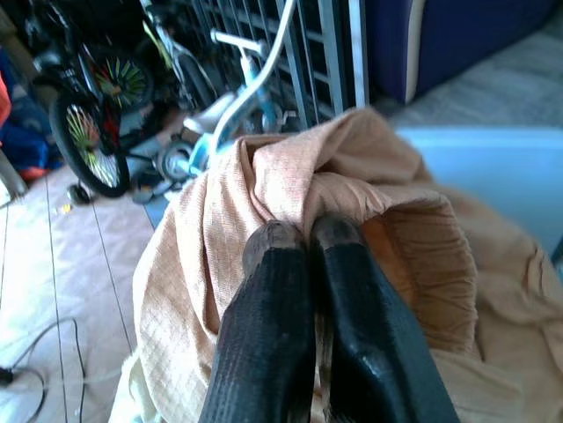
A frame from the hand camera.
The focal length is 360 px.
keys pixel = keys not found
tan garment (x, y) = (272, 185)
